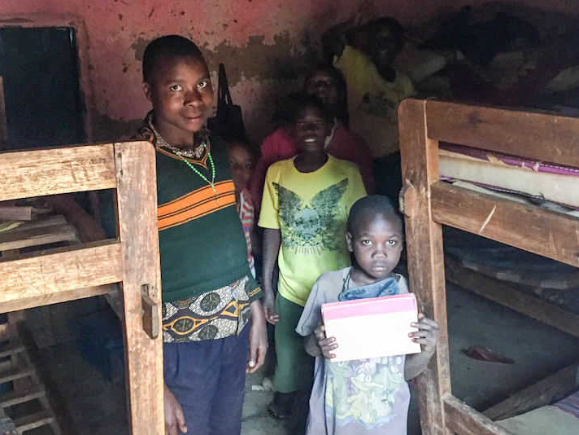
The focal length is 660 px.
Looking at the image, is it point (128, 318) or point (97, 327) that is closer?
point (128, 318)

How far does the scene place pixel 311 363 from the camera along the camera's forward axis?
278 centimetres

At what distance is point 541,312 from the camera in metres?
3.40

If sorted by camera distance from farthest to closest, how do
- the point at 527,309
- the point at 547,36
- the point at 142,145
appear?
the point at 547,36 → the point at 527,309 → the point at 142,145

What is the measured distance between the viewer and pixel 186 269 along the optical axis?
1.88 m

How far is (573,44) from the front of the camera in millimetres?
4334

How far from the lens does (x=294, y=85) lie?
4.68 meters

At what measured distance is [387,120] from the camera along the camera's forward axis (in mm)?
3826

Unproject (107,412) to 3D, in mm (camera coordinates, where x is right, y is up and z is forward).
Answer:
(-878, -939, 3203)

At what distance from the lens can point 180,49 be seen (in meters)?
1.93

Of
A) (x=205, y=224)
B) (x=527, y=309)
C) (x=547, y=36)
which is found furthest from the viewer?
(x=547, y=36)

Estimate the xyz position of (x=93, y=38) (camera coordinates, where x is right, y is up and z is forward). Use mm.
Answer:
(-1167, 1060, 3870)

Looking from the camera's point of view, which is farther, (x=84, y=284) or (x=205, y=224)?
(x=205, y=224)

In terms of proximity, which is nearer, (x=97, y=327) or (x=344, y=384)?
(x=344, y=384)

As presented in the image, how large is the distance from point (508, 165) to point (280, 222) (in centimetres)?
111

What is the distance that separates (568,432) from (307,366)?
1.03 m

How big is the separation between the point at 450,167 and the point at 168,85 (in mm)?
866

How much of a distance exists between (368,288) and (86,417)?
1.79 m

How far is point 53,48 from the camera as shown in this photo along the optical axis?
12.3ft

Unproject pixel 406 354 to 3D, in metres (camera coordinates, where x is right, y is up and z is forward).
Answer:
(0.36, -0.42, 2.05)

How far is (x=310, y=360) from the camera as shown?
278cm

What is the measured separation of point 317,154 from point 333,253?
402mm

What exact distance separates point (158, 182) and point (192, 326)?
0.43 meters
